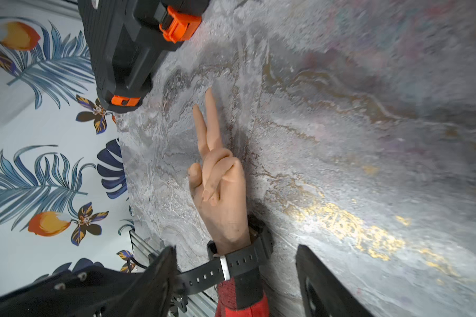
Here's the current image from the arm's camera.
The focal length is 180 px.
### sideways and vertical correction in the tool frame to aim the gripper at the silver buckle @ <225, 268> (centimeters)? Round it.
left by 1cm, down by 9cm

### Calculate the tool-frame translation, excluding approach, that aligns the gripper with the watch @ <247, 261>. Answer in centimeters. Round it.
right by 1cm, down by 9cm

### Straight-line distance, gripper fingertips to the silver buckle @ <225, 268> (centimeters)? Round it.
11cm

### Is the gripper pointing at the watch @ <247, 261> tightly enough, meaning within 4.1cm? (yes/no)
no

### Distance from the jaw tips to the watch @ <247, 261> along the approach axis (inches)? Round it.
2in

